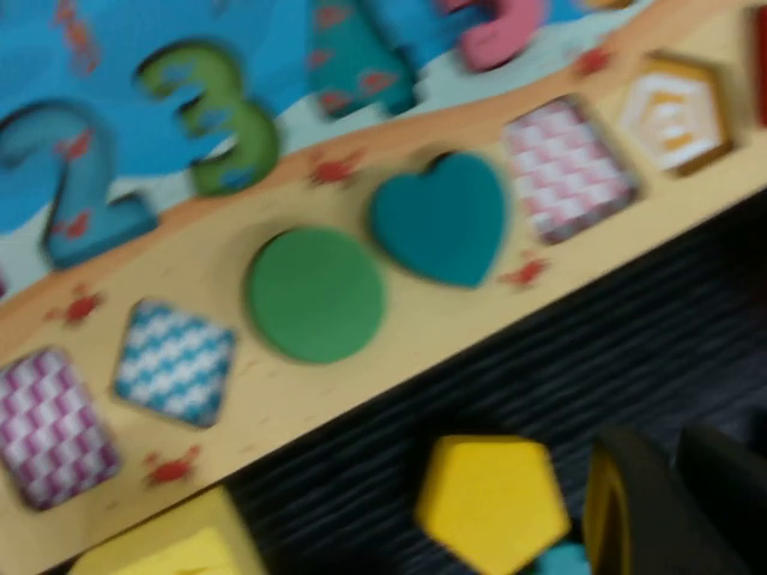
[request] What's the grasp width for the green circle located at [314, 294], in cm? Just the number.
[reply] 3.2
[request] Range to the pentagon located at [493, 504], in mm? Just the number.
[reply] 176
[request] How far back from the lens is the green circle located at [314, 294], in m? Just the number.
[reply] 0.172
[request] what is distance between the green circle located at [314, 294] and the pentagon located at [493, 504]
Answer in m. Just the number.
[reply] 0.066
